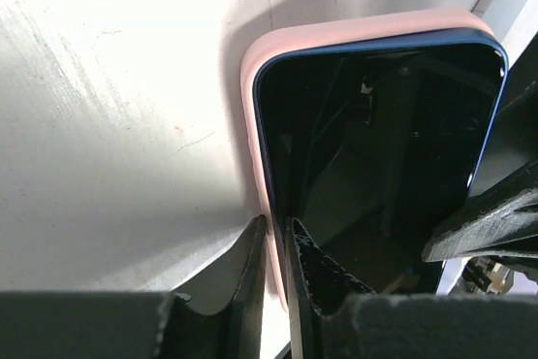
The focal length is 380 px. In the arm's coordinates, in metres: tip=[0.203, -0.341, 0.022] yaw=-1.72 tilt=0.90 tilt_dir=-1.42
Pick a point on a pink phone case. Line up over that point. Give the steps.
Pink phone case: pixel (295, 39)
Spot straight below the gripper: (275, 225)
Gap right in the picture ≈ 0.000 m
Gap up in the picture ≈ 0.073 m
Picture right, in the arm's axes = (cos(yaw), sin(yaw)) = (cos(-1.72), sin(-1.72)) = (-0.149, -0.989)
Picture up, in the arm's axes = (-sin(yaw), cos(yaw)) = (0.989, -0.149)
Move = gap right × picture right + gap up × picture up = 0.000 × (-0.149, -0.989) + 0.073 × (0.989, -0.149) = (0.072, -0.011) m
Goal = tip + move = (0.203, -0.341) + (0.072, -0.011) = (0.275, -0.352) m
Distance to move = √(0.072² + (-0.011)²) = 0.073 m
Already lined up (within 0.02 m)? 0.073 ≥ 0.02, so no
